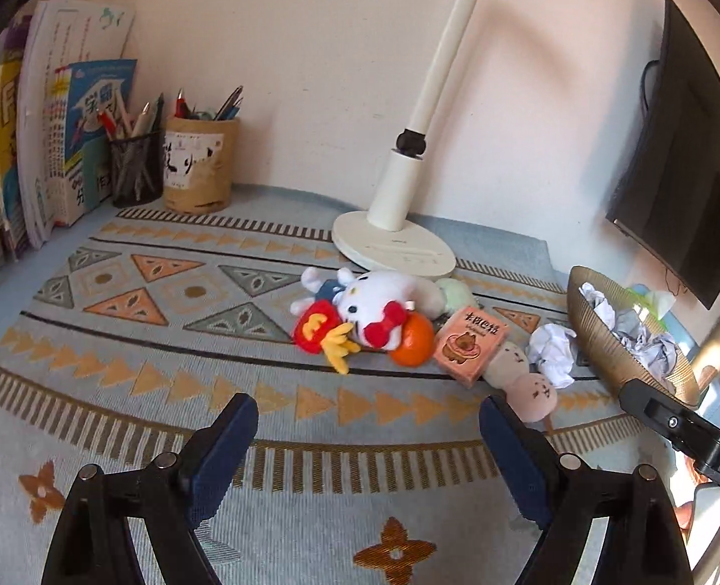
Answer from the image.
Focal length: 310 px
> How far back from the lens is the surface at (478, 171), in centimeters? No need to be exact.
43 cm.
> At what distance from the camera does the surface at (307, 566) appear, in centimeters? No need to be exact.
10 cm.
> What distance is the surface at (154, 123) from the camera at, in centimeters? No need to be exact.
30 cm.
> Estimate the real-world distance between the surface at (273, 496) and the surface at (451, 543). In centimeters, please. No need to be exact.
10 cm.
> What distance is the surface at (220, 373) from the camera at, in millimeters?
180 mm.
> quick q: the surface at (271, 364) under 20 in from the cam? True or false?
True.
